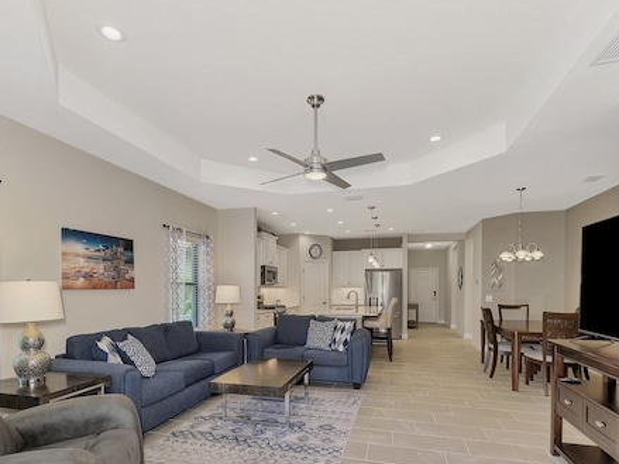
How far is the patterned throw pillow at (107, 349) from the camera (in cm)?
348.3
